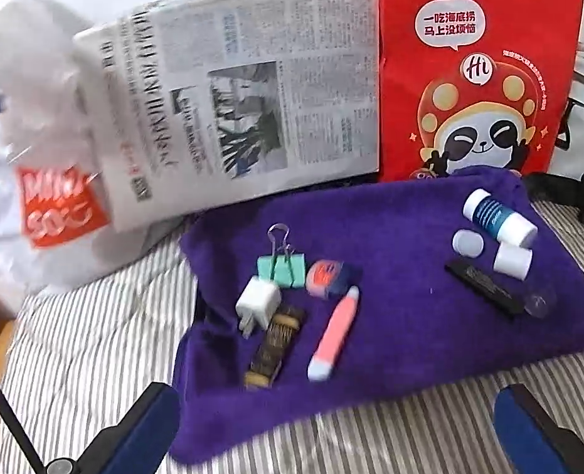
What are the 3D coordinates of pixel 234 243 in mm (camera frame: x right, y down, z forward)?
(-57, 6, 374)

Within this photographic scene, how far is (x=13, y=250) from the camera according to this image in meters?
0.33

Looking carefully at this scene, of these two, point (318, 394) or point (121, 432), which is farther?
point (318, 394)

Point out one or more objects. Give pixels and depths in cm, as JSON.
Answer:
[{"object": "green binder clip", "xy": [283, 264], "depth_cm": 33.7}, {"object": "white cap", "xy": [468, 242], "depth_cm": 32.7}, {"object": "pink pen", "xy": [335, 335], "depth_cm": 28.1}, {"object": "blue-labelled bottle", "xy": [498, 217], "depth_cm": 33.2}, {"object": "dark gold-printed bar", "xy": [275, 347], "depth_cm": 28.2}, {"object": "red paper bag", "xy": [476, 62], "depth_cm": 32.2}]

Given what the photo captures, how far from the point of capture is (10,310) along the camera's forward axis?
16.72 inches

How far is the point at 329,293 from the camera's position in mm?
311

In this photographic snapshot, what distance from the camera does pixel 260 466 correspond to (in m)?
0.23

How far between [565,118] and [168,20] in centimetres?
43.9

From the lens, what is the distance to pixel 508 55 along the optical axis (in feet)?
1.03

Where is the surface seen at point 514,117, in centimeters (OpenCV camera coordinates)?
(23.4, -13.6, 35.3)

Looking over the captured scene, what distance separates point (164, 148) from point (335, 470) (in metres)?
0.28

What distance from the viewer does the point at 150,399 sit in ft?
0.30

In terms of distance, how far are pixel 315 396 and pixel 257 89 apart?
0.848 ft

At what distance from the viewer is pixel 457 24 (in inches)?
11.74

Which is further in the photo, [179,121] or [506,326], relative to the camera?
[179,121]

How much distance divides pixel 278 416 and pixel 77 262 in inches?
9.97

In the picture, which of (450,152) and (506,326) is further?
(450,152)

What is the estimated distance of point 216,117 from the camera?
1.094 ft
